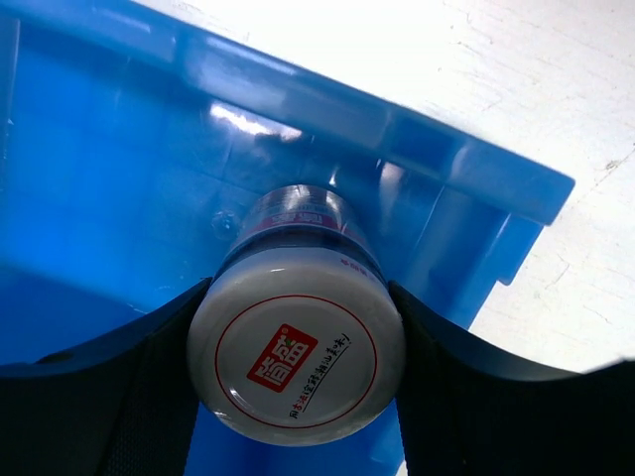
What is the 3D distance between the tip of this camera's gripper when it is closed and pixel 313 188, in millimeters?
49

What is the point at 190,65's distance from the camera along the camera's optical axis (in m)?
0.164

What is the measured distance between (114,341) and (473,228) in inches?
6.43

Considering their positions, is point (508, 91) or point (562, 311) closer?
point (508, 91)

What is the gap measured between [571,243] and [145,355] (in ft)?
0.665

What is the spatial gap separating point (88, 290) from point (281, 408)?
15.4 centimetres

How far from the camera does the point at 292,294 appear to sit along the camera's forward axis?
96 mm

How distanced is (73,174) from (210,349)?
0.460 feet

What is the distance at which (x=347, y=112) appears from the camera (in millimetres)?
168

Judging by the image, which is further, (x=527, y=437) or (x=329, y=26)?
(x=329, y=26)

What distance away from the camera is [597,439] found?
1.58 inches

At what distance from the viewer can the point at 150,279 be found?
206 millimetres

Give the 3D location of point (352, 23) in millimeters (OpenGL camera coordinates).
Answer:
(15, 95, -165)

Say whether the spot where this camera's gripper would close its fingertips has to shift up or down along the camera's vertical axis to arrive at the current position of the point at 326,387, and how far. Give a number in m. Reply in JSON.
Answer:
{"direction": "down", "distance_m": 0.022}

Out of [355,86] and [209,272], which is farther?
[209,272]

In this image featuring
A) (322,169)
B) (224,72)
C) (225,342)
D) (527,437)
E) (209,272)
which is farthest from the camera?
(209,272)

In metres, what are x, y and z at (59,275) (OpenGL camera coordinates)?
(-0.139, -0.017, -0.206)

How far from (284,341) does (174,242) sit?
121 mm

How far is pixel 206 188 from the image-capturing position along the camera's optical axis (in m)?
0.189

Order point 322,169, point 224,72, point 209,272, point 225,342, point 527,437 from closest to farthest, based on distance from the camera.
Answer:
point 527,437 → point 225,342 → point 224,72 → point 322,169 → point 209,272

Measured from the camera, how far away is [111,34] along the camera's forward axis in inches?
6.33

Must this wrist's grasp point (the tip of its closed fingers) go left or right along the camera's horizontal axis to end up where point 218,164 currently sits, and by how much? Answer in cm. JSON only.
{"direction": "left", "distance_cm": 4.1}

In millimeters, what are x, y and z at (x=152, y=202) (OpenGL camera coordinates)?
(-82, 20, -192)

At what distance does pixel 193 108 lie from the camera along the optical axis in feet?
0.575

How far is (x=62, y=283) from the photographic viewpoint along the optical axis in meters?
0.207

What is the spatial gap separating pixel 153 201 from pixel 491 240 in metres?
0.168

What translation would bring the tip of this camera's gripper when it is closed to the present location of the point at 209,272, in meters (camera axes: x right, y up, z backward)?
(-0.050, 0.002, -0.054)
